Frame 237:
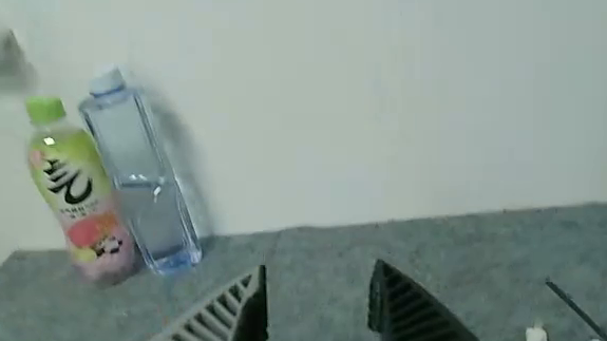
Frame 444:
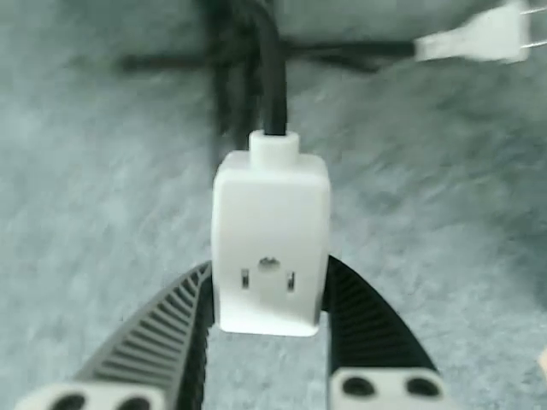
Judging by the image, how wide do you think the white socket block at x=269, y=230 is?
~32 millimeters
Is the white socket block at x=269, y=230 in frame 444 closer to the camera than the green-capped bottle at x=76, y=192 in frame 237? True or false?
true
